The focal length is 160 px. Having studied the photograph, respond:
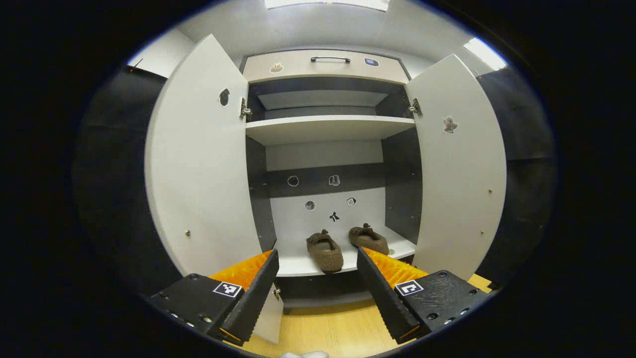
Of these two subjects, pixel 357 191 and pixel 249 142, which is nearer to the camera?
pixel 249 142

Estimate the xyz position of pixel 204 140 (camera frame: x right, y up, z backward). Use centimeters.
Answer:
(-16.4, 6.5, -18.0)

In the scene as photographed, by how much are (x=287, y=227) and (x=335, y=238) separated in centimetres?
20.0

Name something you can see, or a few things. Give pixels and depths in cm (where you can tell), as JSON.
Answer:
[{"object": "white shoe cabinet", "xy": [323, 130], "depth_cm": 45.5}, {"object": "handle", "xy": [330, 59]}]

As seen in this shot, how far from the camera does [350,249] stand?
0.499 m

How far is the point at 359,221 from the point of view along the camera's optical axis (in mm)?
637

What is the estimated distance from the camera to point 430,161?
0.353 metres

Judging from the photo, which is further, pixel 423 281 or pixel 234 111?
pixel 234 111

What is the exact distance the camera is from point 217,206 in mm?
208

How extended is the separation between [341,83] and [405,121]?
0.232 m

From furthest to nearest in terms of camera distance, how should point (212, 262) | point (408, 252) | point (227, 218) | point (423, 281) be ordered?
point (408, 252) → point (227, 218) → point (212, 262) → point (423, 281)

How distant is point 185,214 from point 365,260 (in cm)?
19.7

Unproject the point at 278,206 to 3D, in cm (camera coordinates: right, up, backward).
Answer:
(-15.7, -11.2, -60.4)

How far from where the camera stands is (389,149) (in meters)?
0.582

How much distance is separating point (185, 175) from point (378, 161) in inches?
26.04

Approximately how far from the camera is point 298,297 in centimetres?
43.0

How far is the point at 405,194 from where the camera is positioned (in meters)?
0.498

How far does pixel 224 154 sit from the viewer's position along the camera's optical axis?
246mm
